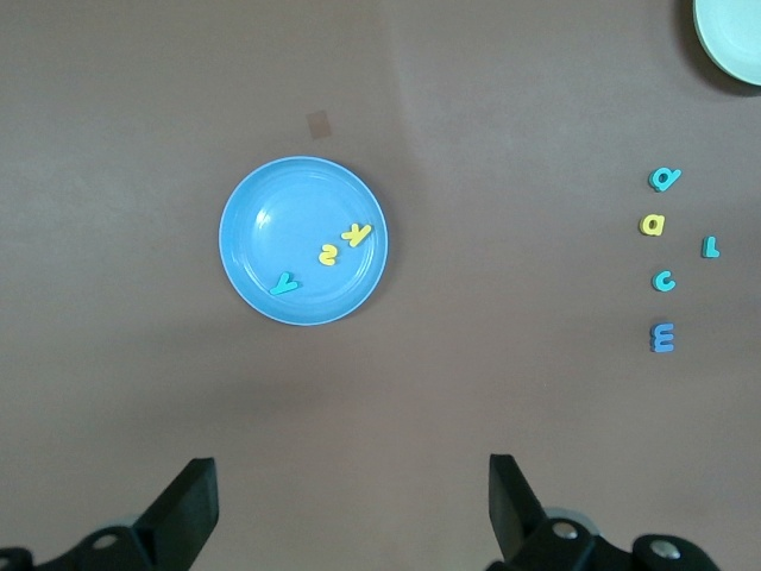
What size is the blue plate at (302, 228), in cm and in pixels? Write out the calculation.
True size ≈ 19.8 cm
Edges: (303, 157), (303, 325)
Size in the image = 325 - 157 = 168 px
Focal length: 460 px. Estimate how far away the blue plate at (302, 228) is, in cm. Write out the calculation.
Distance = focal length × true size / size in the image = 460 × 19.8 / 168 = 54.2 cm
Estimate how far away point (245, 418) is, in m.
0.60
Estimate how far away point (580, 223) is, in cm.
55.9
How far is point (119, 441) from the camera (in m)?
0.61
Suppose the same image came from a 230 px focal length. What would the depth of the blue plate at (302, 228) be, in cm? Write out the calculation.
Distance = focal length × true size / size in the image = 230 × 19.8 / 168 = 27.1 cm
